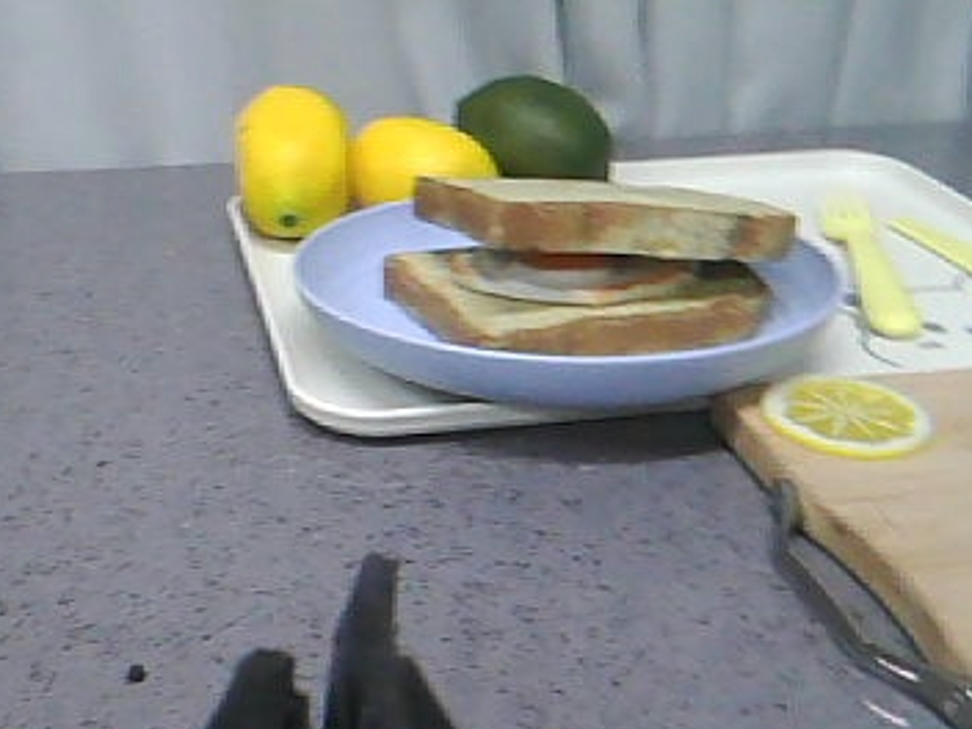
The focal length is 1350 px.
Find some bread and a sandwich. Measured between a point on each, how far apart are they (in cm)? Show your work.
Bread: pixel (509, 214), depth ≈ 49.6 cm
Sandwich: pixel (581, 269), depth ≈ 53.5 cm
Gap in the image plane ≈ 3.6 cm
Depth gap = 53.5 − 49.6 = 3.9 cm
Straight-line distance = √(gap in the image plane² + depth gap²) = √(3.6² + 3.9²) = 5.3 cm
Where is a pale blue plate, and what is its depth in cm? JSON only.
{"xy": [343, 255], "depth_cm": 60.7}
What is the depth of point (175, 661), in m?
0.396
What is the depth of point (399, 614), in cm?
41.7
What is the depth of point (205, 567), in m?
0.438
